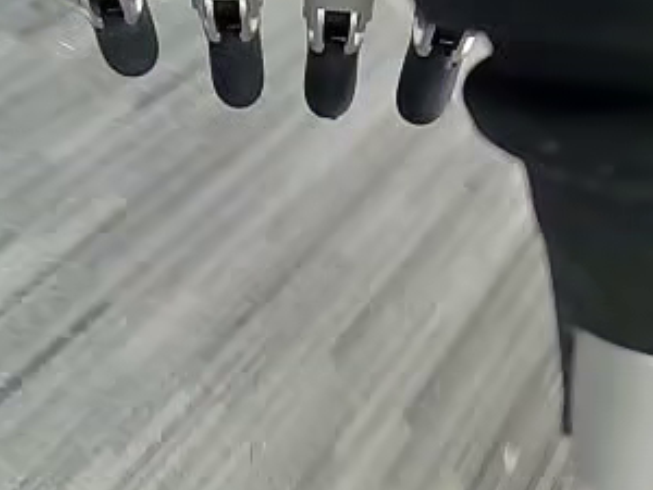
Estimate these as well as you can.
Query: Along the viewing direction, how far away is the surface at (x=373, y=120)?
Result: 92.1 centimeters
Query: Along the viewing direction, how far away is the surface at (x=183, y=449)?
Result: 64.8 centimeters
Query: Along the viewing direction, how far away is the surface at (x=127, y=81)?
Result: 72.4 centimeters
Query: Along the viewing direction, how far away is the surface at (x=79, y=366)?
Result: 61.4 centimeters
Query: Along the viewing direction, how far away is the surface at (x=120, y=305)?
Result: 65.4 centimeters
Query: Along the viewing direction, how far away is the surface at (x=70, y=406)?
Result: 59.9 centimeters
